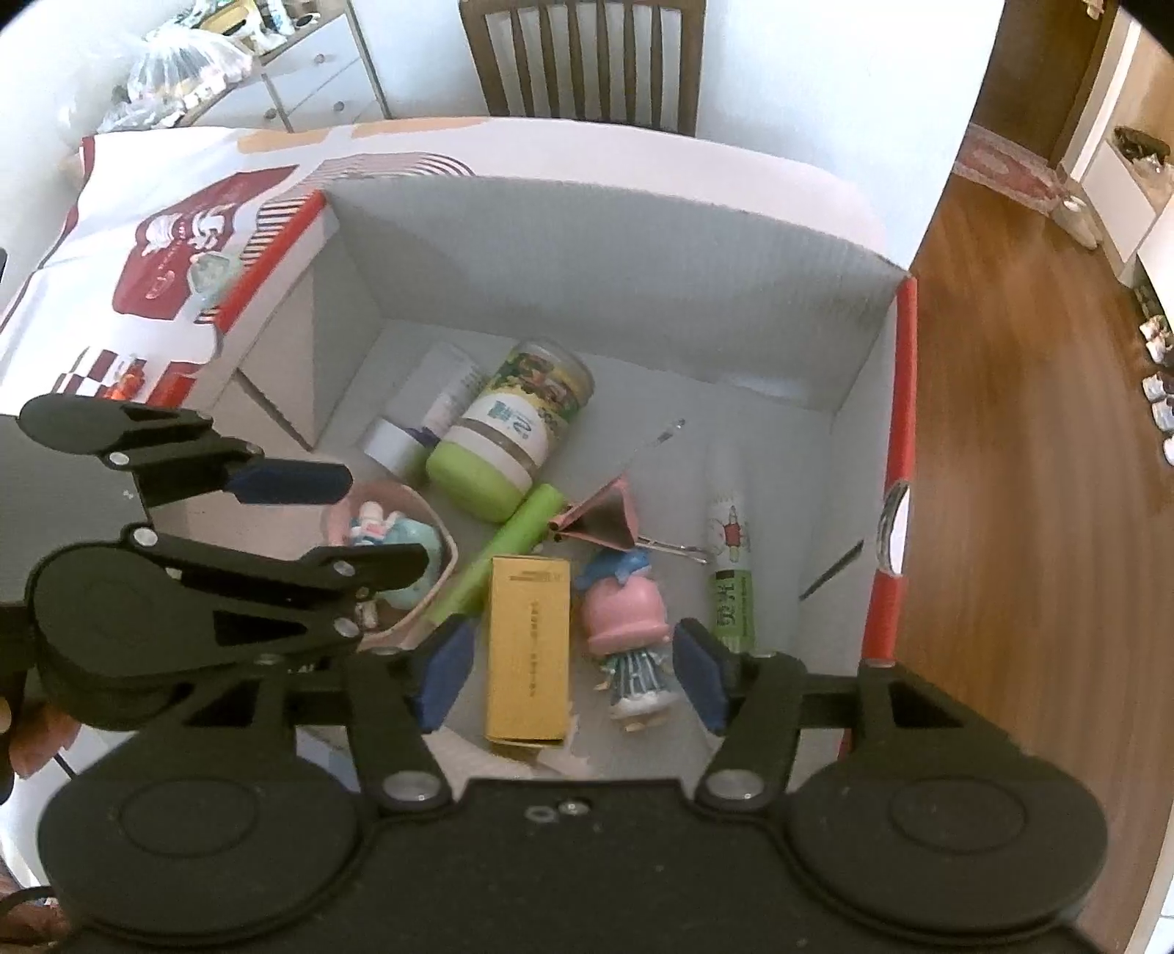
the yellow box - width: 30 millimeters
